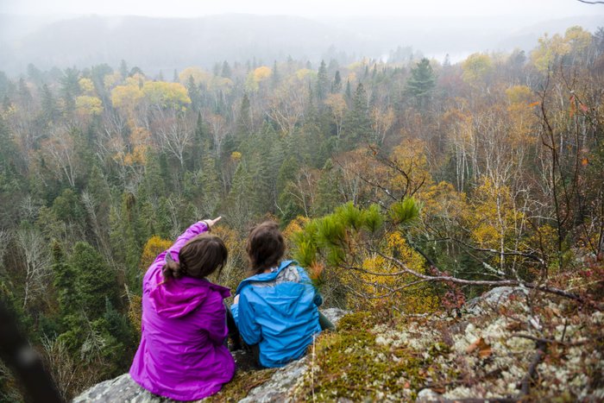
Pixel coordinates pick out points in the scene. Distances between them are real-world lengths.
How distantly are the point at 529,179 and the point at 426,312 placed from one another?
19940mm

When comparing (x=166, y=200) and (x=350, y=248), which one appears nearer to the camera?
(x=350, y=248)

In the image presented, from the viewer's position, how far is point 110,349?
17375 mm

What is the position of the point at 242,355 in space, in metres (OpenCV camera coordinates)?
(-0.61, 1.57, 3.16)

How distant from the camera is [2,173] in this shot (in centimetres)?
3425

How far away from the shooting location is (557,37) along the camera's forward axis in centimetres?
5022

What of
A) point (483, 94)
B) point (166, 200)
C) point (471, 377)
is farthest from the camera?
point (483, 94)

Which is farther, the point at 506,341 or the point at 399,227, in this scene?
the point at 399,227

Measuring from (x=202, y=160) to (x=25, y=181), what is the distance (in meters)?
19.4

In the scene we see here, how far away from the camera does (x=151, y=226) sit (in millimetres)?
27734

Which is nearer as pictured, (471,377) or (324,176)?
(471,377)

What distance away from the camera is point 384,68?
217ft

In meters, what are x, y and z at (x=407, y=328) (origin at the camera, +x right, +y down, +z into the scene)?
(0.70, 0.84, 2.05)

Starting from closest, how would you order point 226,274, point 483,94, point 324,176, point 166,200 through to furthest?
point 226,274 < point 324,176 < point 166,200 < point 483,94

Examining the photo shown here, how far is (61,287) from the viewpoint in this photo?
20.1 meters

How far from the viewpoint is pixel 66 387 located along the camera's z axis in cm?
1188

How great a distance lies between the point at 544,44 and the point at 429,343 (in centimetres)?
6717

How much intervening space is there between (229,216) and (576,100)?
27963mm

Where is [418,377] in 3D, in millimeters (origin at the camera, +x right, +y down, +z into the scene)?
(600, 909, 1605)

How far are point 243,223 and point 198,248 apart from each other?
24447 mm

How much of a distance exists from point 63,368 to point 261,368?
612 inches

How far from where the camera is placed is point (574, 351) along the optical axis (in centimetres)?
130

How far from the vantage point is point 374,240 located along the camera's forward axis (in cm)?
218
